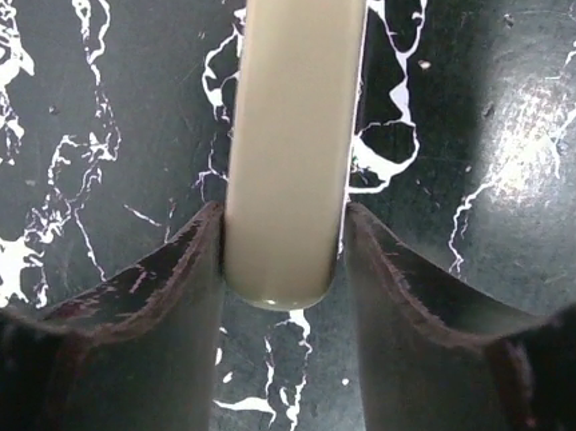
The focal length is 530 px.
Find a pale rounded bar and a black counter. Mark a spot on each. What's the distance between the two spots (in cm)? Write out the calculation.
Pale rounded bar: at (302, 54), depth ≈ 12.9 cm
Black counter: at (556, 27), depth ≈ 14.4 cm
Offset across the image ≈ 7.1 cm
Depth offset = 14.4 − 12.9 = 1.5 cm
Distance = √(offset across the image² + depth offset²) = √(7.1² + 1.5²) = 7.3 cm
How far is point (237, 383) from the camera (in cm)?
19.5
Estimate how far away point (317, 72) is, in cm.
12.9
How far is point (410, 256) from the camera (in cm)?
10.3
